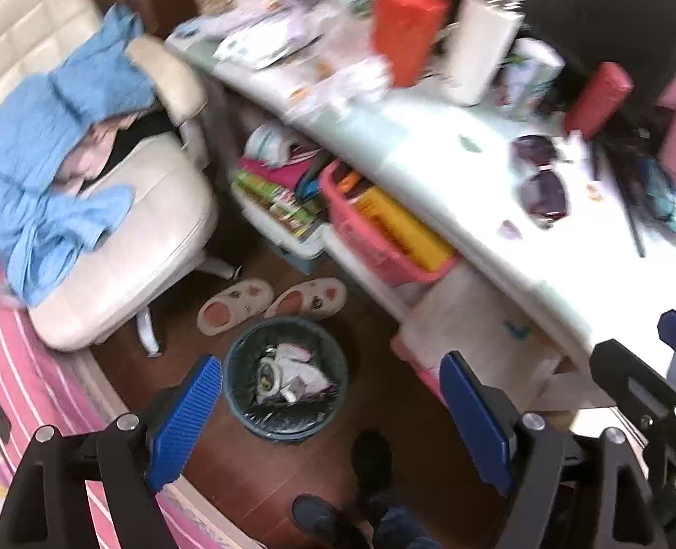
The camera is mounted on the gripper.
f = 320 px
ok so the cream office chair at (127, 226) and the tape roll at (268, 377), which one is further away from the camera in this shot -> the tape roll
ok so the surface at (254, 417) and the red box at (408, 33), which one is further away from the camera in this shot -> the surface at (254, 417)
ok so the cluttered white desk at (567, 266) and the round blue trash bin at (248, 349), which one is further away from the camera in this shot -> the round blue trash bin
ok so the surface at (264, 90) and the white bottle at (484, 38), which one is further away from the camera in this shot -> the surface at (264, 90)
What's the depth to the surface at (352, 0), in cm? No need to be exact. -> 35 centimeters
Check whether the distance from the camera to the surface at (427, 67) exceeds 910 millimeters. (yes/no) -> no
